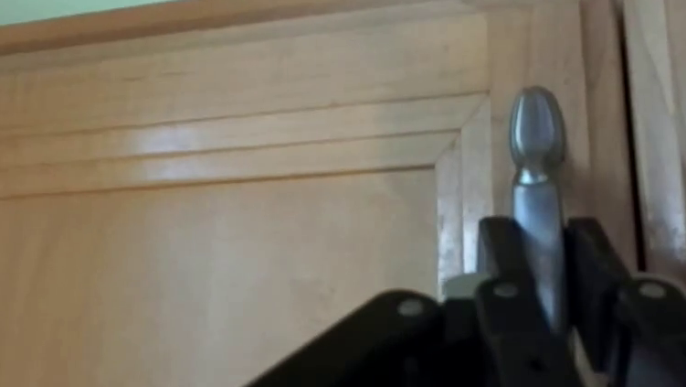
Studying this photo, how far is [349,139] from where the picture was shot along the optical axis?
0.731 ft

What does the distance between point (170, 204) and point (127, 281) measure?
3.0 centimetres

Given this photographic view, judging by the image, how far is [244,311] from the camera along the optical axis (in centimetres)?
22.4

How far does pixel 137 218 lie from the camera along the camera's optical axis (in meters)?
0.25

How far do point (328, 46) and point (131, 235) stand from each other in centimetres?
9.6

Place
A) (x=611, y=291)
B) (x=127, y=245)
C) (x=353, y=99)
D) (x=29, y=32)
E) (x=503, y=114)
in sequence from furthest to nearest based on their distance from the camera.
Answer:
(x=29, y=32) > (x=127, y=245) > (x=353, y=99) > (x=503, y=114) > (x=611, y=291)

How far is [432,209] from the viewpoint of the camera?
0.21 m

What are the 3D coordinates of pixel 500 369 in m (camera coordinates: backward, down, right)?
(-0.094, 0.025, 0.023)

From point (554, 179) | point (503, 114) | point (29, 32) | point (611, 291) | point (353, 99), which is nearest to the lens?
point (611, 291)

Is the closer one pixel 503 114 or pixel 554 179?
pixel 554 179

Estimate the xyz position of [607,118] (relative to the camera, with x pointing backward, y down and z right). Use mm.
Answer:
(-190, -22, 78)

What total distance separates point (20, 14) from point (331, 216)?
1.213ft

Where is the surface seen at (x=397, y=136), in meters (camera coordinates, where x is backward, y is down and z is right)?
(-0.217, -0.018, 0.018)

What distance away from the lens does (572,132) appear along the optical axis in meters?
0.19

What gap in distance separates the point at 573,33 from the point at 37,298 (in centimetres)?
20.6

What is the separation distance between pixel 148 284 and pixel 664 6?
0.624ft

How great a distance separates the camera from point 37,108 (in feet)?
0.88

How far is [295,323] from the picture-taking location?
21.6 cm

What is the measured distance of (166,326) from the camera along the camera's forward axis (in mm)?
233

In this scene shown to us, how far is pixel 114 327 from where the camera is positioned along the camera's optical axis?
0.786ft

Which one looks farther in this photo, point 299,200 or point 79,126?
point 79,126

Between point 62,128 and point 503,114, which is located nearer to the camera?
point 503,114
